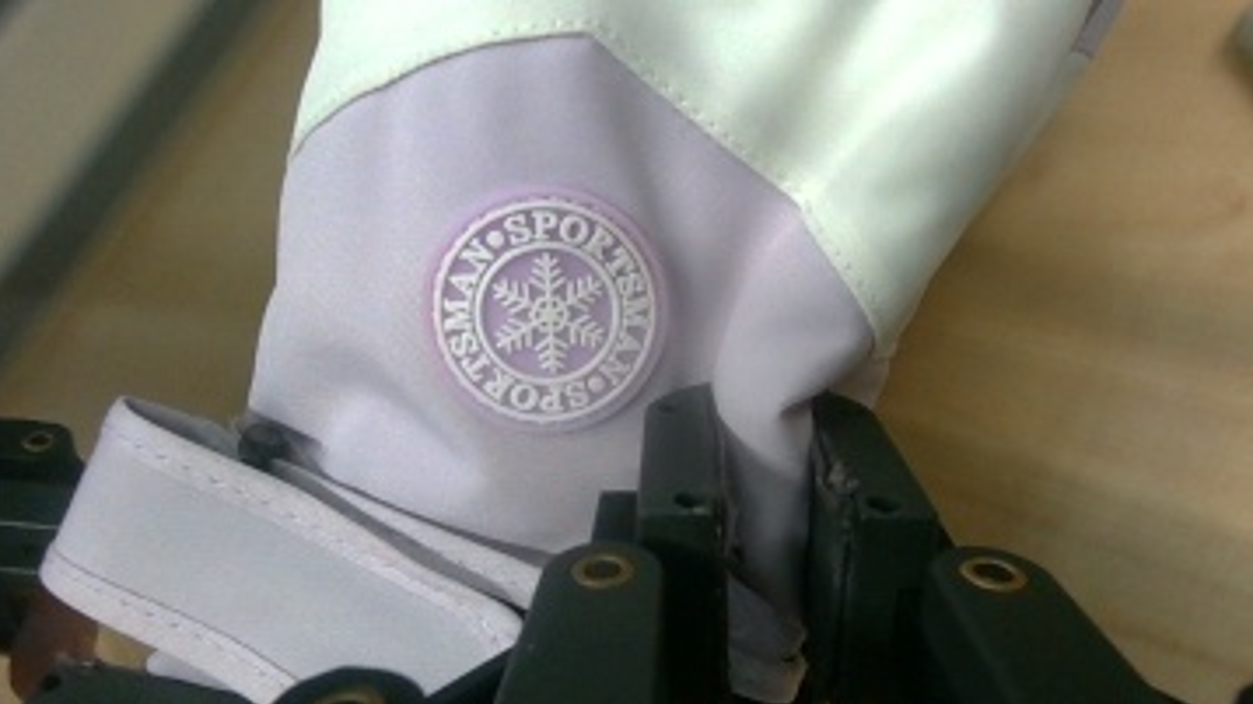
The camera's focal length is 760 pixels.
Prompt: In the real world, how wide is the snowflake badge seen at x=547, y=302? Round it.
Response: 3 centimetres.

